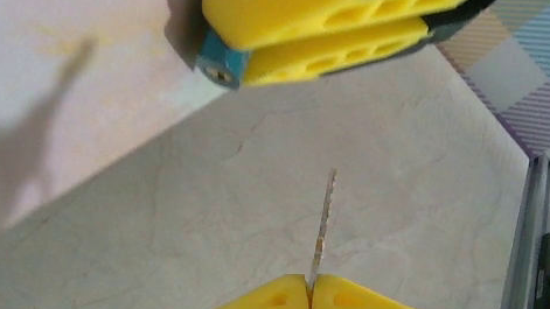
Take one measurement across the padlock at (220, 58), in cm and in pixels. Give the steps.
True size ≈ 1.2 cm
Edge pixels: (199, 50), (246, 69)
Apparent size = √((246 - 199)² + (69 - 50)²) = 51 px
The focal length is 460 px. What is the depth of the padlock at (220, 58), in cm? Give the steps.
Distance = focal length × true size / apparent size = 460 × 1.2 / 51 = 10.8 cm
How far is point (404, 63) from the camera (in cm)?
55.0
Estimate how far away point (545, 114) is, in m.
0.691
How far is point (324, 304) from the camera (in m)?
0.077
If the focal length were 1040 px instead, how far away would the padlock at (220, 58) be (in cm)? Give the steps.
Distance = focal length × true size / apparent size = 1040 × 1.2 / 51 = 24.5 cm
